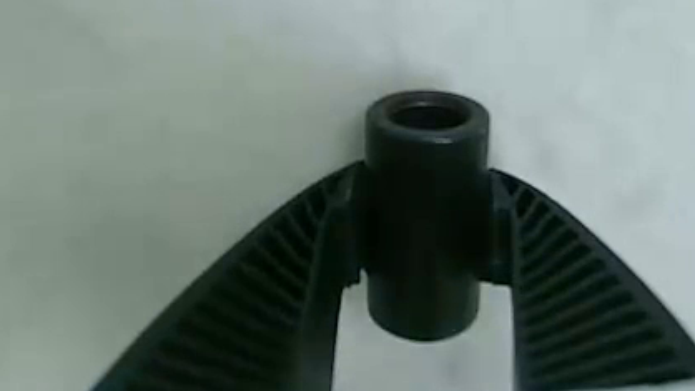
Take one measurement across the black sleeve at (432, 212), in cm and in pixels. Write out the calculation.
Actual span ≈ 4.5 cm
Edge pixels: (426, 90), (440, 340)
Span in pixels = √((440 − 426)² + (340 − 90)²) = 250 px
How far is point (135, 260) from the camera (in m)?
0.151
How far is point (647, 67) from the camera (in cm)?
14.9
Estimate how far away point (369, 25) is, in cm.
14.1
